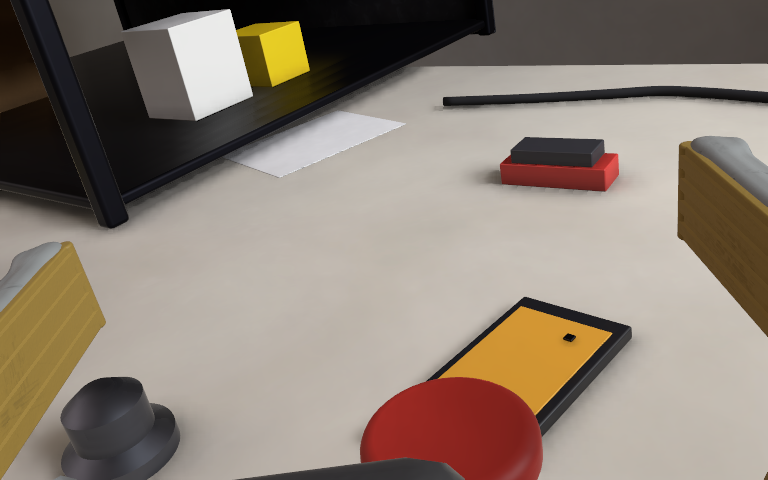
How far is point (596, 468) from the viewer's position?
1.479ft

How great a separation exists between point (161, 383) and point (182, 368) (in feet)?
0.08

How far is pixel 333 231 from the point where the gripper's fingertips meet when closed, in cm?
67.5

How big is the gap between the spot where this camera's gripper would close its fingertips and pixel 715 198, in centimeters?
7.6

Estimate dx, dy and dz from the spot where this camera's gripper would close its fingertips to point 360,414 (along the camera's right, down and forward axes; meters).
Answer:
(-0.015, 0.133, 0.366)

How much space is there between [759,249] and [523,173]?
2.412ft

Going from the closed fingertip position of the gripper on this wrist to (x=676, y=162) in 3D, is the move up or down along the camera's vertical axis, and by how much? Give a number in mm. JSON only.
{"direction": "up", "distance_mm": 91}

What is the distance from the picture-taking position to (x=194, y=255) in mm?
855

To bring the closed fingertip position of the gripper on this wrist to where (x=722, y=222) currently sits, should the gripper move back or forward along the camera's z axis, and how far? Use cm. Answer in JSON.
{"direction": "back", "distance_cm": 3.0}

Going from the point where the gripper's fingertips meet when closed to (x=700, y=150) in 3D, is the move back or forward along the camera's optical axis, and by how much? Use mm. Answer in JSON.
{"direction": "back", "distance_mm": 19}

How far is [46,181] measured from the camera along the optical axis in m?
1.11

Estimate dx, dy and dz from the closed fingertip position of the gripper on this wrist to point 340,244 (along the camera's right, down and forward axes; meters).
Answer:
(-0.047, 0.006, 0.637)

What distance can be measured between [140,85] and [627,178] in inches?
34.87

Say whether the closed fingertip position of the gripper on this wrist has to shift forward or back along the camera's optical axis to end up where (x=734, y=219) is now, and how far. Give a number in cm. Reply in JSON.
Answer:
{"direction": "back", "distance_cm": 3.4}

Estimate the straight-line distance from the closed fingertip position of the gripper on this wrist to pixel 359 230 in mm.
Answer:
662

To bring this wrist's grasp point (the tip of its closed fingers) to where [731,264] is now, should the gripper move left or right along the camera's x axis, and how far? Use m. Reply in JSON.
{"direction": "right", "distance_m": 0.072}

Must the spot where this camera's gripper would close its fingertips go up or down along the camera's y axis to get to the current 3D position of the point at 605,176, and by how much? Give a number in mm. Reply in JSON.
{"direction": "up", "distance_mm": 71}

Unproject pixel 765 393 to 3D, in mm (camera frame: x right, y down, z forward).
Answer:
(259, 104, 483)

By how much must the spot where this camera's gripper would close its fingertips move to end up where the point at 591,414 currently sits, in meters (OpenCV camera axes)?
(0.147, 0.122, 0.322)

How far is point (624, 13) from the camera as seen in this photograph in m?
2.63
